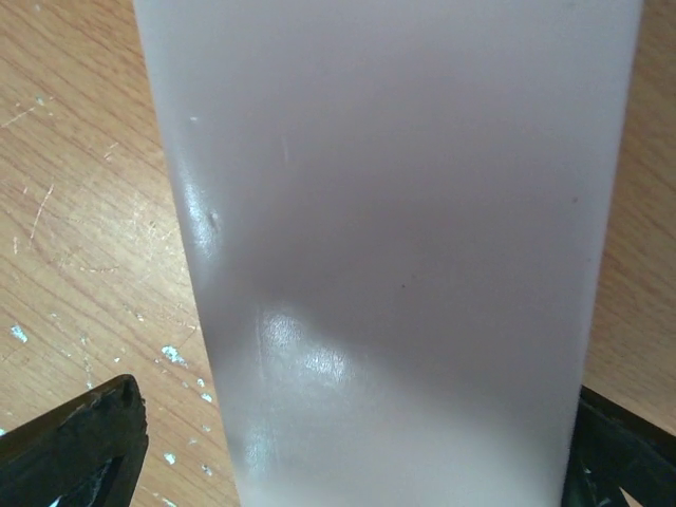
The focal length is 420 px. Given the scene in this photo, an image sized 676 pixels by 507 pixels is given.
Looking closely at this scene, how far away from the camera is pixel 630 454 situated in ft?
0.227

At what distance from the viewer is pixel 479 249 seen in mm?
69

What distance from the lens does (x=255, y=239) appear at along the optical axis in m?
0.072

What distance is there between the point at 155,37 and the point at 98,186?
56 millimetres

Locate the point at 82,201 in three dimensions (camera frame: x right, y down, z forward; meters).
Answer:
(-0.068, -0.014, 0.110)

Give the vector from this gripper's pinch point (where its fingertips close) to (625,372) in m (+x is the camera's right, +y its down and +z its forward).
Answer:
(0.066, -0.004, 0.000)

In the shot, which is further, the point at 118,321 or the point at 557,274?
the point at 118,321

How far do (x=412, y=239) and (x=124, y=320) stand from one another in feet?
0.312

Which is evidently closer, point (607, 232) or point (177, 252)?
point (607, 232)

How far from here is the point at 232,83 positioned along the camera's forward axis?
0.066m

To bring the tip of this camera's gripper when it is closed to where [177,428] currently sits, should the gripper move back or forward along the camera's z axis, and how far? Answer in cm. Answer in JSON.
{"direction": "forward", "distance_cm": 3.8}

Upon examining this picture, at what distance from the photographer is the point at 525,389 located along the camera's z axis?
74 millimetres

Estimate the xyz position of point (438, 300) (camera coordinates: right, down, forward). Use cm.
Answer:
(1.8, 0.9, 7.2)

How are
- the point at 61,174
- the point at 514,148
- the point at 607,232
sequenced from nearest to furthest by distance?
the point at 514,148
the point at 607,232
the point at 61,174

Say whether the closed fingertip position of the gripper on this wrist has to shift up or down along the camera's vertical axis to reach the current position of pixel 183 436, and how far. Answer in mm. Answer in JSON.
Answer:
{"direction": "down", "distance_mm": 28}

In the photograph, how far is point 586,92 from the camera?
0.200ft

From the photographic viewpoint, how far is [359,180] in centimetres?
6.8

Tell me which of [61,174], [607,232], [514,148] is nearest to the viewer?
[514,148]

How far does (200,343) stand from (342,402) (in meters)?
0.057

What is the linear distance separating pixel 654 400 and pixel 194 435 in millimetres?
129

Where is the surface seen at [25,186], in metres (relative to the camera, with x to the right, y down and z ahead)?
(-0.086, -0.018, 0.112)

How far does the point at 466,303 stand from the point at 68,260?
111mm

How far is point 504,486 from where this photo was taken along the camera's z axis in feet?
0.264

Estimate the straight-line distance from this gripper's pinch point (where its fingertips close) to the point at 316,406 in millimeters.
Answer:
16

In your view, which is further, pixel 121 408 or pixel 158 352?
pixel 158 352

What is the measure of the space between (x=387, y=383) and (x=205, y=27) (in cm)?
6.8

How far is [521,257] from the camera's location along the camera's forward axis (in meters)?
0.068
